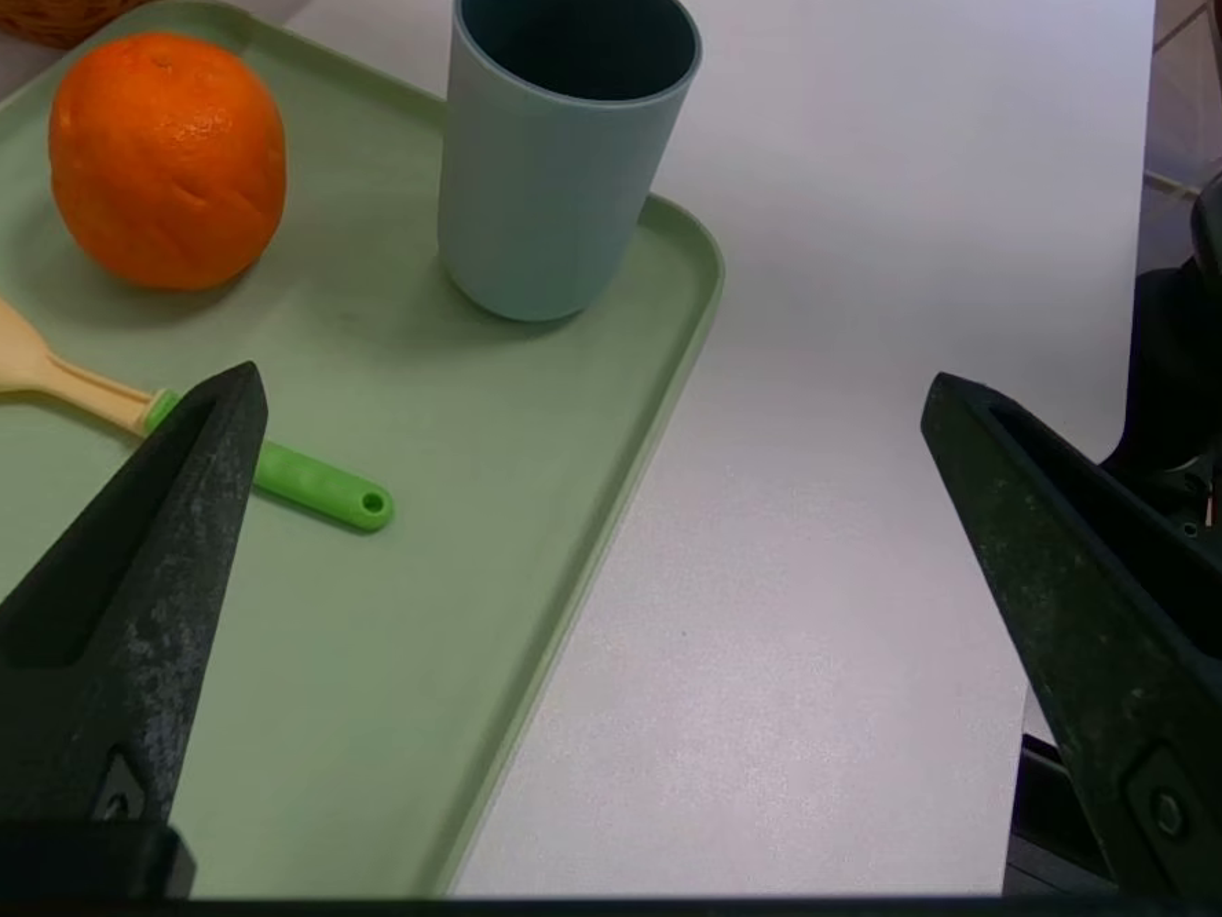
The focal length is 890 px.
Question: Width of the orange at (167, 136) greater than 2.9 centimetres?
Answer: Yes.

